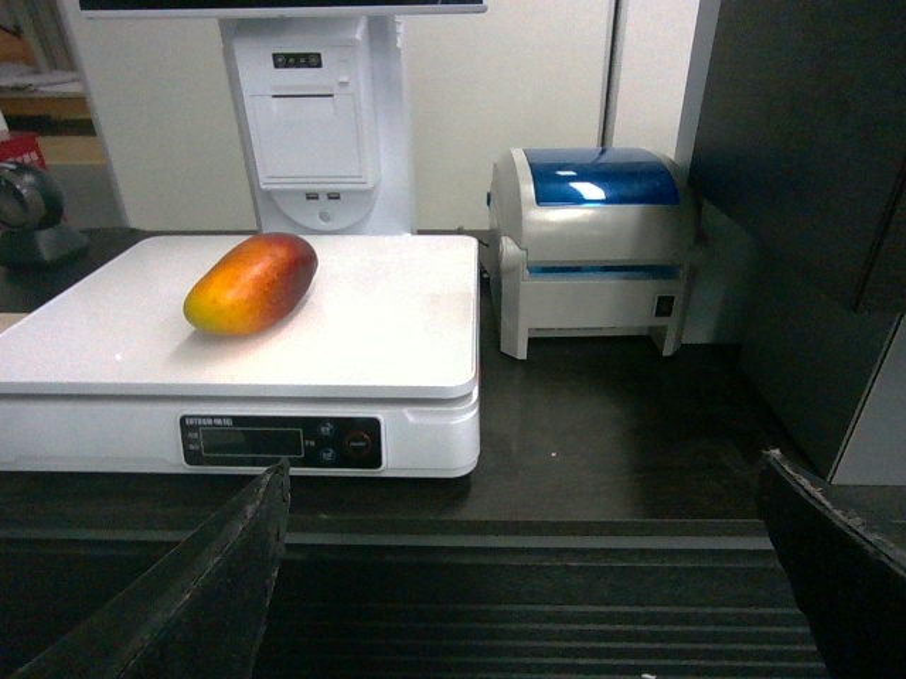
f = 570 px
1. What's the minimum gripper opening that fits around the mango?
about 6cm
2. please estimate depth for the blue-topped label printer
about 49cm
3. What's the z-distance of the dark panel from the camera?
about 31cm
